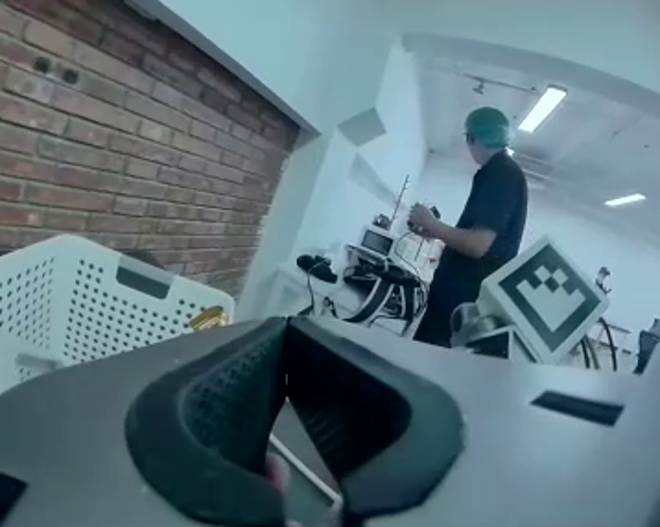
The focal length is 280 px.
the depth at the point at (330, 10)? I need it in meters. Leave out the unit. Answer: 0.878
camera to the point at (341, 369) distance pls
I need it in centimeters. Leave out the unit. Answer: 9.1
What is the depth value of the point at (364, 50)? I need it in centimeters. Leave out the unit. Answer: 115.4
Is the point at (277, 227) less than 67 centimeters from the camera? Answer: no
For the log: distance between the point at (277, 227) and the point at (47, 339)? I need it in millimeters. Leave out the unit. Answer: 1184
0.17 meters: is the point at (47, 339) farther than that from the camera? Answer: yes
